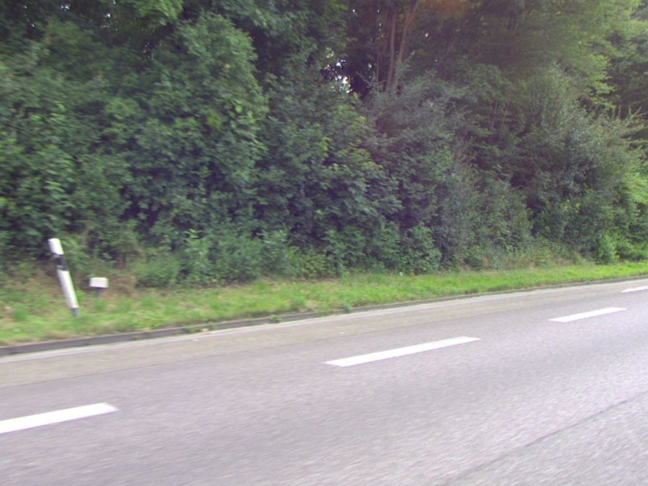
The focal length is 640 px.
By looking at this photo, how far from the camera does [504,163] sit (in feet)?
89.5

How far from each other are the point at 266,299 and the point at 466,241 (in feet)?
33.6

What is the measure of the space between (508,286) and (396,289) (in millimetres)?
4203

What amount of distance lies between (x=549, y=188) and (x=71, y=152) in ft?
70.5

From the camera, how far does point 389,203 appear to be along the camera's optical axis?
17.5m

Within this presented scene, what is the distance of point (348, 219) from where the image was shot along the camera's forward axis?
55.2 ft

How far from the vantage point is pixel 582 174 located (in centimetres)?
2820

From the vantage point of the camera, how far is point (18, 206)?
10.6 meters

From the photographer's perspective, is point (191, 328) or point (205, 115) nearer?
point (191, 328)

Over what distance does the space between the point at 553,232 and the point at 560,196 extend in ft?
4.87

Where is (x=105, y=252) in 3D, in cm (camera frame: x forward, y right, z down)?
(1218, -432, 18)

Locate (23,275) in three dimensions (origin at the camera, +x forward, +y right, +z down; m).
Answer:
(10.56, -5.24, 0.56)

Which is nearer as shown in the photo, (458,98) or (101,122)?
(101,122)

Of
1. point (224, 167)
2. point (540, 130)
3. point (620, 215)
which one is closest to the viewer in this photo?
point (224, 167)

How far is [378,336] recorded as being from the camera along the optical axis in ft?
31.0

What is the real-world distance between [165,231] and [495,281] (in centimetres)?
894

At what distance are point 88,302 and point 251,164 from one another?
19.3 ft

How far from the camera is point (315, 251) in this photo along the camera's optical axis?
16.0 meters

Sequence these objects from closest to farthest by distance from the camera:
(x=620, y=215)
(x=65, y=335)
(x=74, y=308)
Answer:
(x=65, y=335)
(x=74, y=308)
(x=620, y=215)

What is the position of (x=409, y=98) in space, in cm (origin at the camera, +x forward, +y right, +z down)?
(1831, 232, -390)

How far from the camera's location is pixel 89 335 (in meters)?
8.43

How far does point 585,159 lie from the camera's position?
2925cm

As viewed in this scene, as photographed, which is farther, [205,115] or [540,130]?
[540,130]
